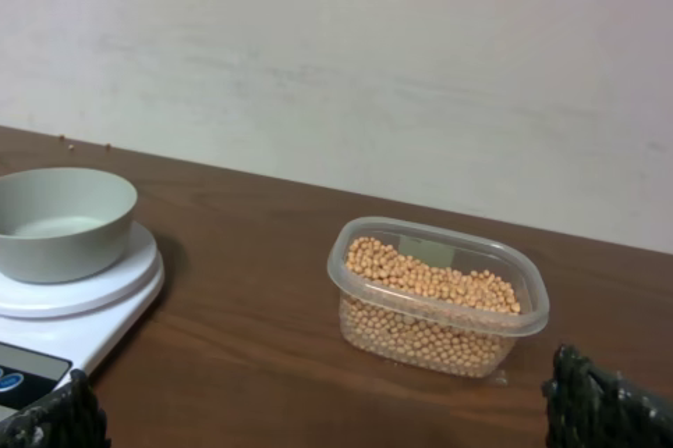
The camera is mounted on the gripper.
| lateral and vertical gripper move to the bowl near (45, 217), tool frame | left: 22.7 cm, down: 6.3 cm |
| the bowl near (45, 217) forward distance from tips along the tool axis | 28.3 cm |
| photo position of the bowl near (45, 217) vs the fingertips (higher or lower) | higher |
